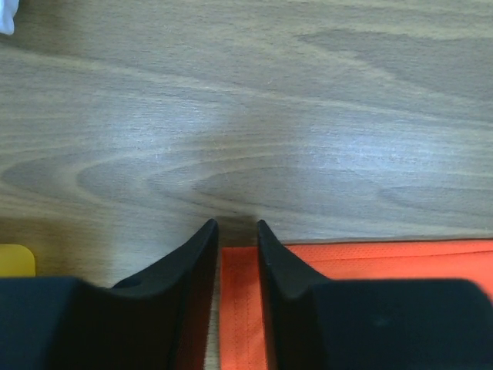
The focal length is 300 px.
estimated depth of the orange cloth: 16 centimetres
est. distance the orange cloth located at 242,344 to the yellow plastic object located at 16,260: 12 centimetres
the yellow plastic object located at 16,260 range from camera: 13 centimetres
